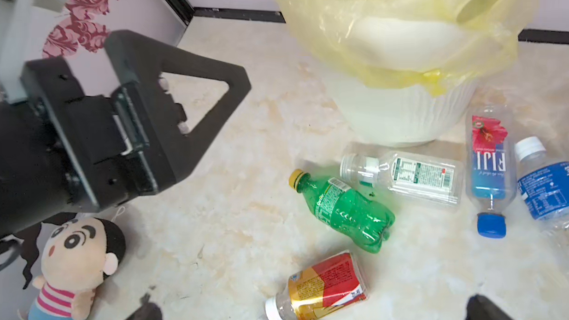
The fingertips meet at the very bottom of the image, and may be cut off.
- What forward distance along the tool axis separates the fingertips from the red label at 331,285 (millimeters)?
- 201 millimeters
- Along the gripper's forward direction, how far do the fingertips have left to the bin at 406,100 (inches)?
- 10.4 inches
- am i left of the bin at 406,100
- yes
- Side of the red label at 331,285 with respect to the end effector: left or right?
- right
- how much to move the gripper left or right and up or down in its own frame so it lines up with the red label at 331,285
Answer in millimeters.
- right 25 millimeters and down 233 millimeters
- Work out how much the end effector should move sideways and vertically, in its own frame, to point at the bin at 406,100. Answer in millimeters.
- right 107 millimeters and down 33 millimeters
